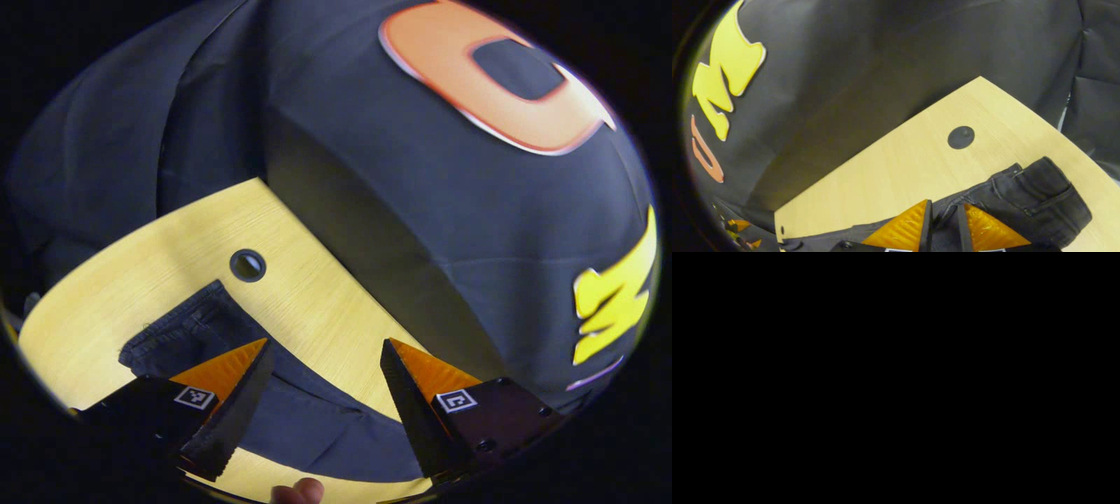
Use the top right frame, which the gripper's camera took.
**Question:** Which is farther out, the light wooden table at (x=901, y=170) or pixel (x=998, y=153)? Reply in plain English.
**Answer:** Out of the light wooden table at (x=901, y=170) and pixel (x=998, y=153), the one further from the camera is the light wooden table at (x=901, y=170).

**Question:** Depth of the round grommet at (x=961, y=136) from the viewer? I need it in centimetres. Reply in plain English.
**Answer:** Looking through the camera, the round grommet at (x=961, y=136) is about 30.0 centimetres away.

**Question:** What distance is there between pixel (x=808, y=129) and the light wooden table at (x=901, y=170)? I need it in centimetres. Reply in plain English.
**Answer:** In the real scene, pixel (x=808, y=129) and the light wooden table at (x=901, y=170) are separated by 23.3 centimetres, point to point.

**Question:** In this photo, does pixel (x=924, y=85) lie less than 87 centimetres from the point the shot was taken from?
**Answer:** yes

